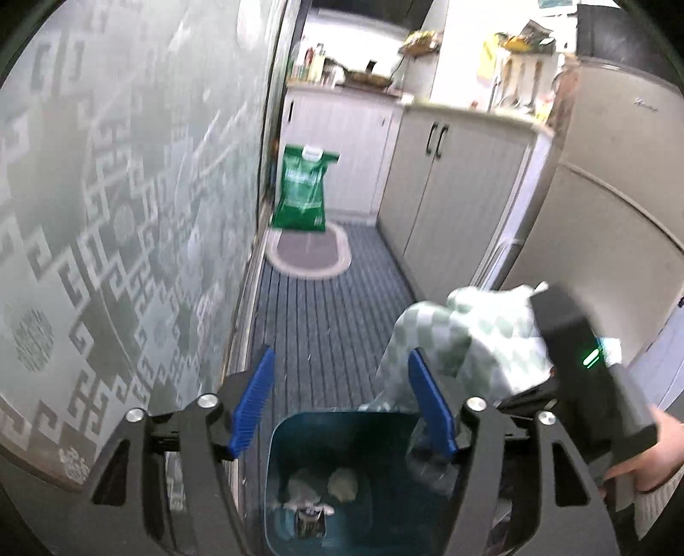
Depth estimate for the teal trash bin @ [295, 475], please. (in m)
The teal trash bin @ [295, 475] sits about 0.44 m away.
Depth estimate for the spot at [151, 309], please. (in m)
The spot at [151, 309] sits about 0.19 m away.
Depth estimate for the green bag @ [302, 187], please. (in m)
The green bag @ [302, 187] sits about 1.20 m away.
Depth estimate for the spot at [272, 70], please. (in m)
The spot at [272, 70] sits about 0.60 m away.
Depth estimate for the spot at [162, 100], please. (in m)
The spot at [162, 100] sits about 0.14 m away.
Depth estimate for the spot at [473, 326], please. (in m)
The spot at [473, 326] sits about 0.25 m away.
